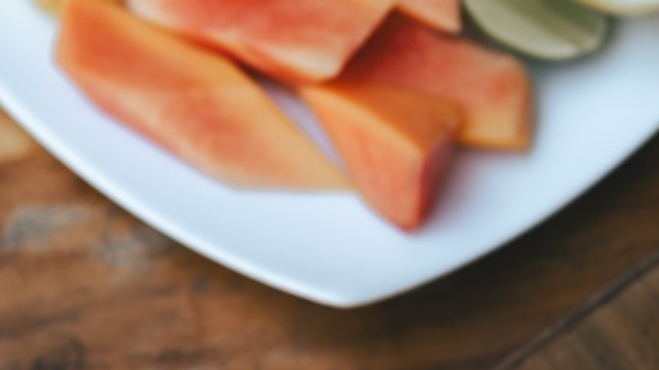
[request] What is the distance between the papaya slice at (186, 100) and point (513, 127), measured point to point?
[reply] That's roughly 0.07 m.
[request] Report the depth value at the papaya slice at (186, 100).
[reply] The depth is 0.56 m.
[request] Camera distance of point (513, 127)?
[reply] It's 0.55 m away.
